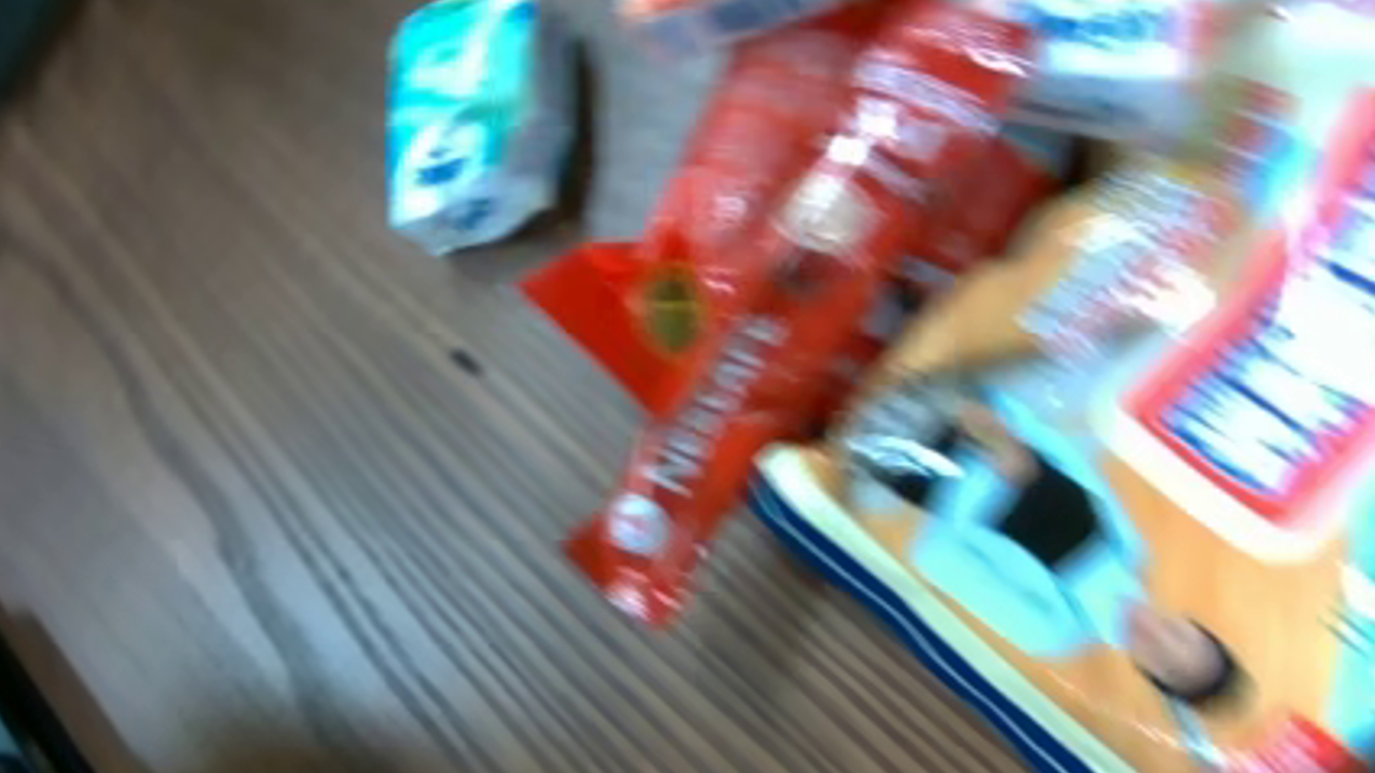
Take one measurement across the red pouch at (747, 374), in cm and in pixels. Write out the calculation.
Physical span ≈ 15.1 cm
Endpoints: (608, 592), (978, 15)
Span in the image = √((978 - 608)² + (592 - 15)²) = 685 px
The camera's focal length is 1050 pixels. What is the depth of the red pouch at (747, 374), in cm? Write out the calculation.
Depth = focal length × physical span / span in the image = 1050 × 15.1 / 685 = 23.1 cm
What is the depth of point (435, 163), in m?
0.31
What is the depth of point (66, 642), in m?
0.41
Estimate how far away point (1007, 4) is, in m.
0.22
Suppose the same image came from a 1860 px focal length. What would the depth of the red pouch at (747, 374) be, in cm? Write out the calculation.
Depth = focal length × physical span / span in the image = 1860 × 15.1 / 685 = 41.0 cm
